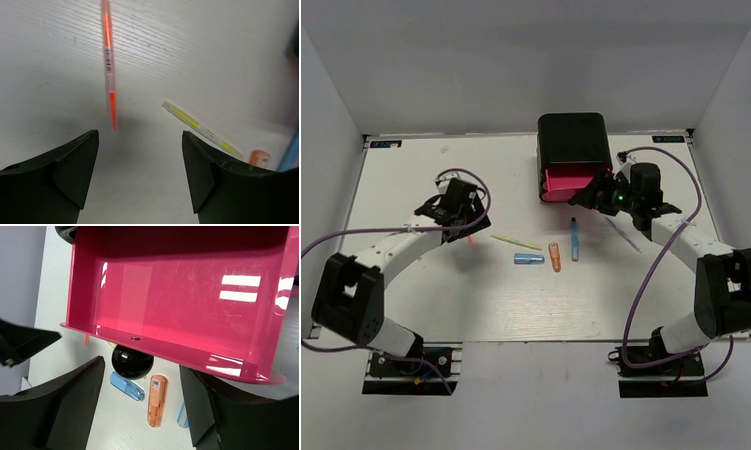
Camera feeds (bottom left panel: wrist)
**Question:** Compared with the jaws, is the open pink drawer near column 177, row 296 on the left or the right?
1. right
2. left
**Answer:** 1

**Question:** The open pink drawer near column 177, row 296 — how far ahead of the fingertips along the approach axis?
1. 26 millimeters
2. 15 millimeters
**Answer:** 1

